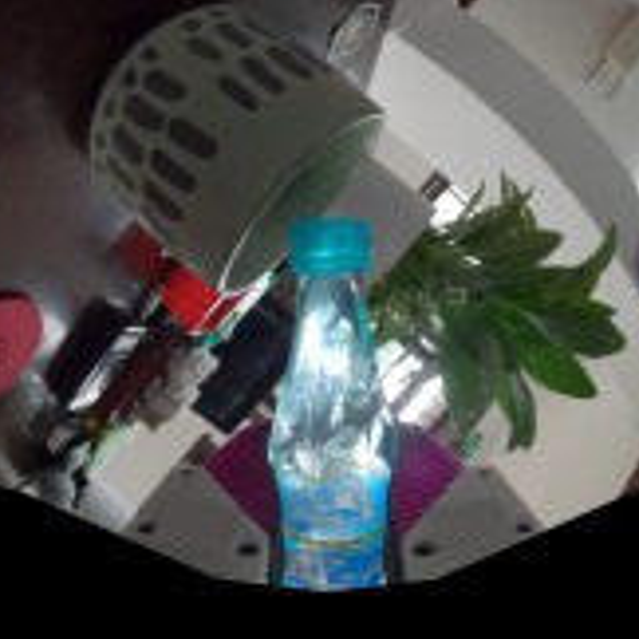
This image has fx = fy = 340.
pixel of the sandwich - not found
the surface at [518, 459] minus the surface at [214, 254] depth - 274.4 cm
can see the green leafy plant - Y
white perforated container in view - Y
